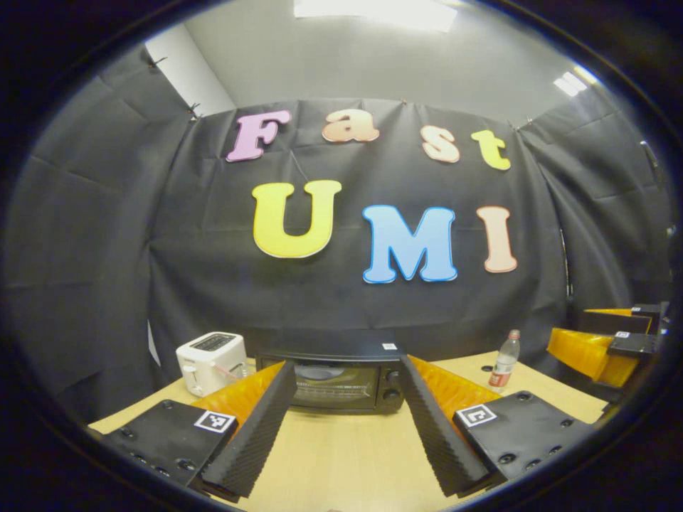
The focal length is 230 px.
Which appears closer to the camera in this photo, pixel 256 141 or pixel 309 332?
pixel 309 332

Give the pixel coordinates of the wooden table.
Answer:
[345, 461]

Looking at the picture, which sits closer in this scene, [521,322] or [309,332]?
[309,332]

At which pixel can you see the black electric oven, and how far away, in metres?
(339, 380), 0.451 metres

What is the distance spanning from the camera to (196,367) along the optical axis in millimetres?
421

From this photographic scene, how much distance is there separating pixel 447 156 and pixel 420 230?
0.465 meters

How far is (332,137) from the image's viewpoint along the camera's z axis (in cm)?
91.3

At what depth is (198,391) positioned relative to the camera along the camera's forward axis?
41.9cm

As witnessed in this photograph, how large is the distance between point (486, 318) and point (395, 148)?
0.915m

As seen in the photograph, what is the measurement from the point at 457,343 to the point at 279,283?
74.5 centimetres

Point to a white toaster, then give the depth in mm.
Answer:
[210, 351], 469 mm

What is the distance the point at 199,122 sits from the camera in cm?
94.7

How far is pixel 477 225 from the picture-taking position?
0.836m

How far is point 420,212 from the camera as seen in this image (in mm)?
851

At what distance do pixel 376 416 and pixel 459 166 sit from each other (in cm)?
113.2

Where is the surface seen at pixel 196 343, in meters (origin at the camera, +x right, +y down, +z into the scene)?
(-0.407, 0.277, 0.498)

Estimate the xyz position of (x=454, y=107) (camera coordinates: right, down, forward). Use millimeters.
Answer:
(711, -1066, 1008)

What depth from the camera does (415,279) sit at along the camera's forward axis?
801 mm

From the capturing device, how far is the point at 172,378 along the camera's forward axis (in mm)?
717
